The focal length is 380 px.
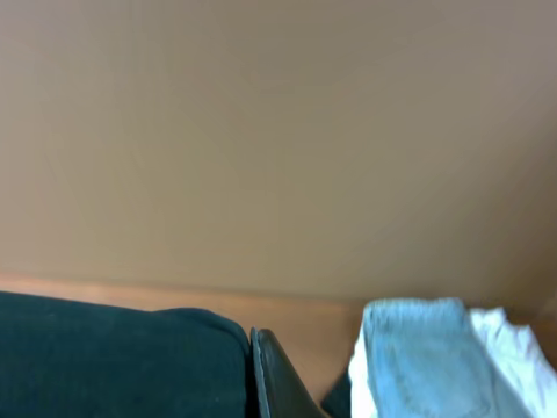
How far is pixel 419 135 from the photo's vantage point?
1.765ft

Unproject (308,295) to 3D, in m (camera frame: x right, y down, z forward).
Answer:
(0.057, 0.170, 0.749)

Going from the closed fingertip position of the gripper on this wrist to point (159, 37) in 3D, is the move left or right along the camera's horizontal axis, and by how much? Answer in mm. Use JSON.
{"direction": "left", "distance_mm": 144}

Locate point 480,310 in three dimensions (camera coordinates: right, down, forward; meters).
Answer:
(0.378, 0.190, 0.727)

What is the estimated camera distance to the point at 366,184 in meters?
0.589

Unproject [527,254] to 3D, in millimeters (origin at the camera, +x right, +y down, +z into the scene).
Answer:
(421, 78, 663)

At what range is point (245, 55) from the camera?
0.477 metres

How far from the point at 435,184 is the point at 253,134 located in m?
0.286

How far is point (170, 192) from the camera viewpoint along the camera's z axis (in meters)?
0.611

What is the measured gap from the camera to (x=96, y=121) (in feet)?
1.765

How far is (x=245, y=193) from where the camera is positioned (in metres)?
0.608

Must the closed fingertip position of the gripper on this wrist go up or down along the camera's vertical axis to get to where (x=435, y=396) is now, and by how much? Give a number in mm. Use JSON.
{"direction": "down", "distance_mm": 237}

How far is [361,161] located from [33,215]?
0.579m

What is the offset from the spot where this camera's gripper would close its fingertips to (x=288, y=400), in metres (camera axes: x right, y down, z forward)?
(0.008, -0.005, -0.036)

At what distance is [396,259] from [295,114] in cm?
32.8

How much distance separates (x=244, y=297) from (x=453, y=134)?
476mm

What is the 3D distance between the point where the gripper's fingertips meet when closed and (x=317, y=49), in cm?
44.6

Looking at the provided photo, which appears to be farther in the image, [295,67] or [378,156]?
[378,156]

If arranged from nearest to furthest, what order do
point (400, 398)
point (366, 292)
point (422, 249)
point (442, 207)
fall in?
point (400, 398), point (442, 207), point (422, 249), point (366, 292)

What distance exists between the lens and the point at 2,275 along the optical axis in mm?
747

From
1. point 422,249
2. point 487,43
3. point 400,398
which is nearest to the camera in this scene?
point 487,43

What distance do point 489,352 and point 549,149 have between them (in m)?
0.329

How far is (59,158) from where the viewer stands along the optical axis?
57.9 cm

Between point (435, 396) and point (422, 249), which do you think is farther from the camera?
point (422, 249)

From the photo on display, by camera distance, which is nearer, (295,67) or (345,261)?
(295,67)

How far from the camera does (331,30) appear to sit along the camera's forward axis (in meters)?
0.458

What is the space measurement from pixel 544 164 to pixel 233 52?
1.525ft
